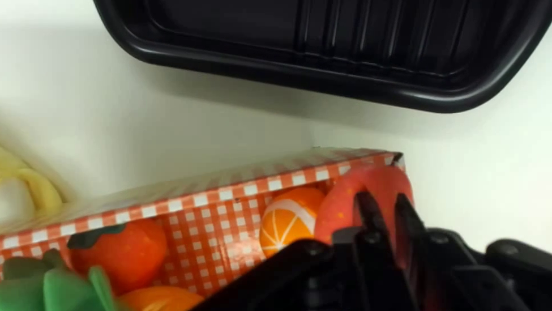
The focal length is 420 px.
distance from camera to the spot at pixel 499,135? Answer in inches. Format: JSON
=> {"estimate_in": 9.6}
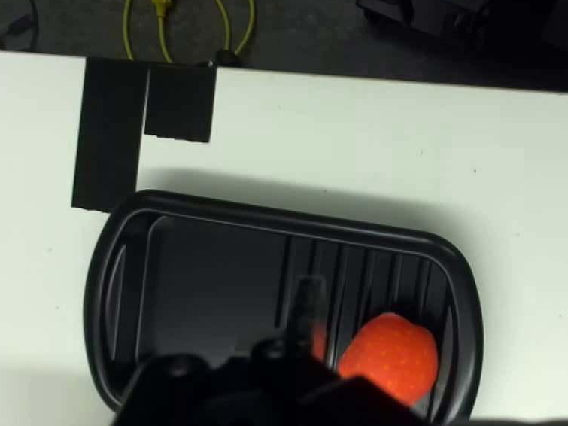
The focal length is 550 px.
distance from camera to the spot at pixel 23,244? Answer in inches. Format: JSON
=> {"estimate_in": 17.1}
